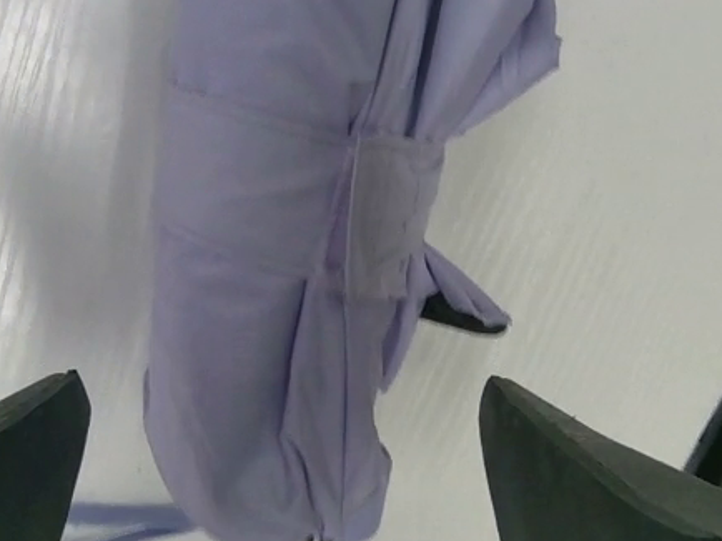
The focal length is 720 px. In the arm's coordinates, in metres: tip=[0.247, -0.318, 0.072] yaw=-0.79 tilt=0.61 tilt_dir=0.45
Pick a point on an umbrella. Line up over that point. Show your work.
Umbrella: at (363, 7)
Where the gripper would land: (279, 375)
Offset right in the image ≈ 0.017 m
Offset up in the image ≈ 0.074 m
Image right, in the arm's axes = (cos(yaw), sin(yaw)) = (cos(-0.79), sin(-0.79)) = (0.704, -0.710)
Image up, in the arm's axes = (-sin(yaw), cos(yaw)) = (0.710, 0.704)
Move = offset right × image right + offset up × image up = 0.017 × (0.704, -0.710) + 0.074 × (0.710, 0.704) = (0.065, 0.040) m
New position = tip + move = (0.247, -0.318) + (0.065, 0.040) = (0.312, -0.278) m
Distance to move = √(0.065² + 0.040²) = 0.076 m
Lined up to begin with (within 0.02 m)? 0.076 ≥ 0.02, so no
